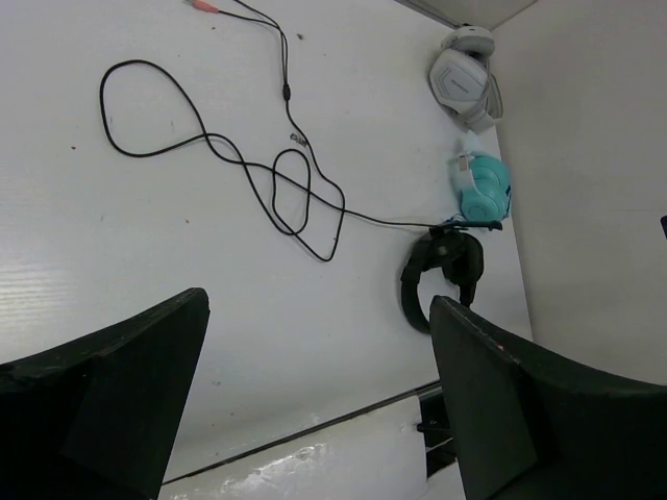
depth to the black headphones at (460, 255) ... 67.0 centimeters
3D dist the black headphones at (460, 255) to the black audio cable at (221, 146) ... 40.7 centimeters
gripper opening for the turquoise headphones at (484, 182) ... 10.0 centimeters
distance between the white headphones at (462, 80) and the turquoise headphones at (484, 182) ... 19.1 centimeters
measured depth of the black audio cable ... 50.2 centimeters
